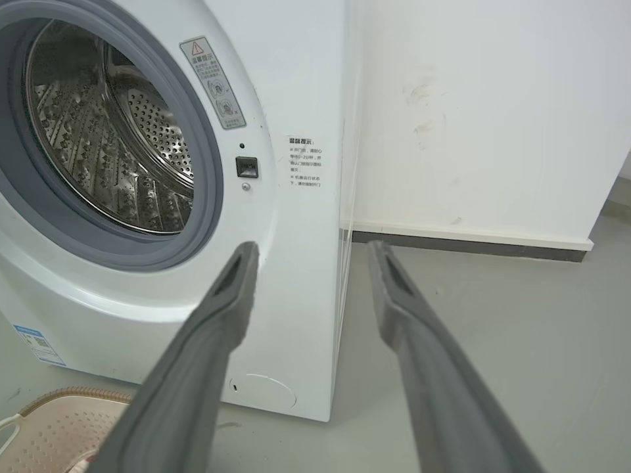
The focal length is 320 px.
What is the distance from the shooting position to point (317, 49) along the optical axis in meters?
0.248

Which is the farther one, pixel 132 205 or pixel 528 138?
pixel 528 138

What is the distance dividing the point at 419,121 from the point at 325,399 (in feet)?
2.262

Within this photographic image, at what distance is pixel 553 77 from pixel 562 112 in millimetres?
86

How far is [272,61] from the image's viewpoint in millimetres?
257

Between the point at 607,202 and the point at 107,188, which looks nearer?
the point at 107,188

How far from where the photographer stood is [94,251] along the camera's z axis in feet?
1.490

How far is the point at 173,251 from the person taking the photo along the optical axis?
1.362ft

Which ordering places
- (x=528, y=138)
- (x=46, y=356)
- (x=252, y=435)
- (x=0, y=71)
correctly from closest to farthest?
(x=0, y=71), (x=252, y=435), (x=46, y=356), (x=528, y=138)

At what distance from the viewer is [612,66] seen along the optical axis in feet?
2.271

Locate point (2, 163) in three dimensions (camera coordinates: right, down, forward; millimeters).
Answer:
(-419, -98, 405)

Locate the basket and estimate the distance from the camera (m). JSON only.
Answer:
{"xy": [53, 430], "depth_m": 0.475}

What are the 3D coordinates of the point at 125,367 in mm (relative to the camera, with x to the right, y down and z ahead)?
(-354, 245, 587)

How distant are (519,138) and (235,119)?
2.576 feet

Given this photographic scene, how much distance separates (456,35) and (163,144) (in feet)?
2.416

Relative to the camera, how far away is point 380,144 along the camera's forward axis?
882 millimetres

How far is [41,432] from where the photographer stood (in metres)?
0.462

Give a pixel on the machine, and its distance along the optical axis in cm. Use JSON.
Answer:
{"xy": [284, 217], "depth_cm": 33.7}

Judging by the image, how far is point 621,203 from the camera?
3.696 feet
